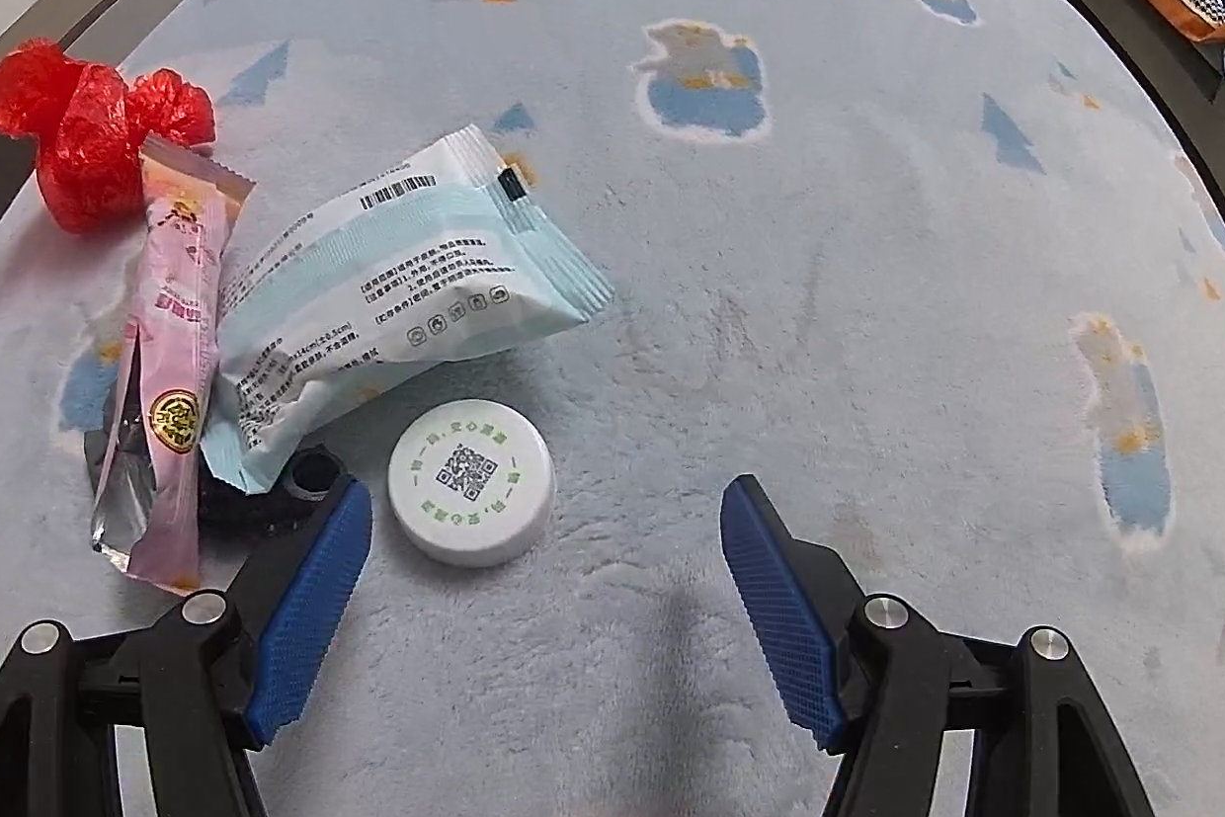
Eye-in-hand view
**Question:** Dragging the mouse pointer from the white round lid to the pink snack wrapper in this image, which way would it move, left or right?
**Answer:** Left

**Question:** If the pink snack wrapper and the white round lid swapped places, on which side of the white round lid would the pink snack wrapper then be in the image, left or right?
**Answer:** Right

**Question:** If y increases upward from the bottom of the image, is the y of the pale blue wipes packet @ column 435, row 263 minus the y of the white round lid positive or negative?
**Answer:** Positive

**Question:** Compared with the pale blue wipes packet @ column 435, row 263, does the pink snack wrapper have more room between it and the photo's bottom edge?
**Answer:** No

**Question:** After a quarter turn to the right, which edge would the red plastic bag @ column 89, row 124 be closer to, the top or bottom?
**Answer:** Top

